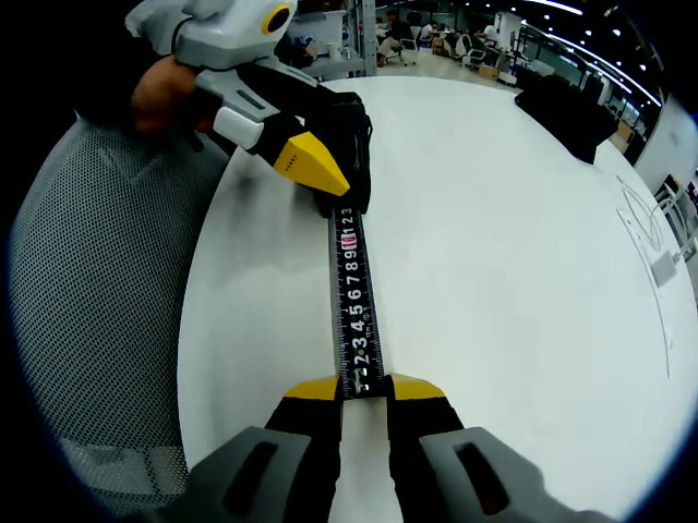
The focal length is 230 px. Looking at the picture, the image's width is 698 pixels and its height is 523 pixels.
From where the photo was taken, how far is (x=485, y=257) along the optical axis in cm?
15.9

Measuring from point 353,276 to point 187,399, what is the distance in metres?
0.16

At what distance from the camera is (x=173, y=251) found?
0.18m

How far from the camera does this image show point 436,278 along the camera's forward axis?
15.4cm

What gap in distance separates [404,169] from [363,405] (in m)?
0.20

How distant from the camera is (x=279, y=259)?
16.9 centimetres

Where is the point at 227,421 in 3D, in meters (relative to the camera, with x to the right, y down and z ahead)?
(-0.088, 0.104, 0.112)

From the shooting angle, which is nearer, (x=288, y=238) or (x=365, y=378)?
(x=365, y=378)

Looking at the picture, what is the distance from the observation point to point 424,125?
0.848ft

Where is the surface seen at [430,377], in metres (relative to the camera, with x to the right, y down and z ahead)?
(0.044, 0.066, 0.123)

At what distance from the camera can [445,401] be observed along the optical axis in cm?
7.5

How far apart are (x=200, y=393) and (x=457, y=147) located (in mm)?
350

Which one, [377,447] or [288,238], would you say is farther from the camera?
[288,238]

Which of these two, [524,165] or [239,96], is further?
[524,165]

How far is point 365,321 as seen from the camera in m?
0.13

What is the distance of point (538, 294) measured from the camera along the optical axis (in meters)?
0.14

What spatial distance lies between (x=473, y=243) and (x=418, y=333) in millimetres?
86
